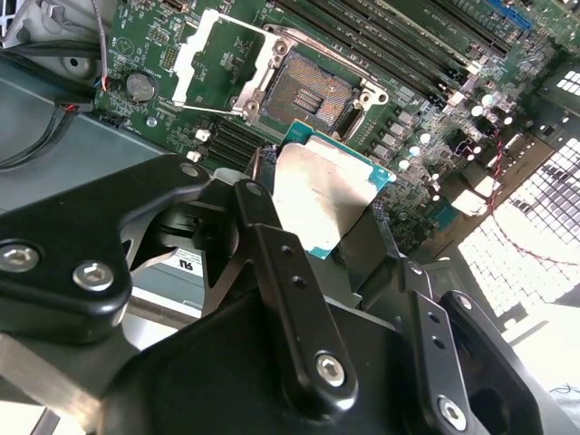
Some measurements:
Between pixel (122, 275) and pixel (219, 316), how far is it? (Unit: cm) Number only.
2.0
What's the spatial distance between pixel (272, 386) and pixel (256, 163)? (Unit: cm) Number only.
8.8
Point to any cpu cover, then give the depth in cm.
(217, 63), 25.5 centimeters
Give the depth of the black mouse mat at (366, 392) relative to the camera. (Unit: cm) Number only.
not in this picture
